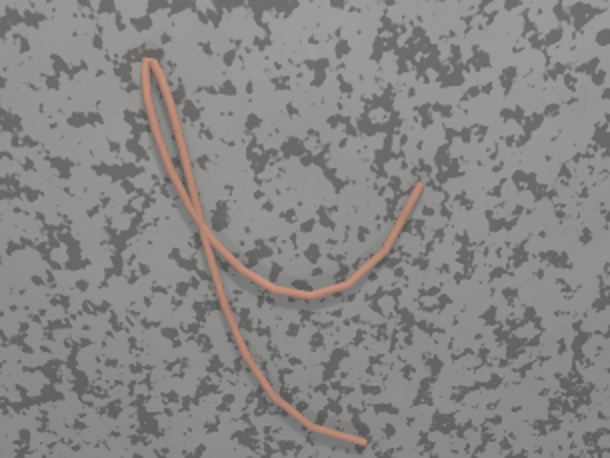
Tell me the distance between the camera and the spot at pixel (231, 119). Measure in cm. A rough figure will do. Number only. 27
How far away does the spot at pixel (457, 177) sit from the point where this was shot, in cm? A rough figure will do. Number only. 28
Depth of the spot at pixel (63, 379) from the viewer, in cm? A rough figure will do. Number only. 29
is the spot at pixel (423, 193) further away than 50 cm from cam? no
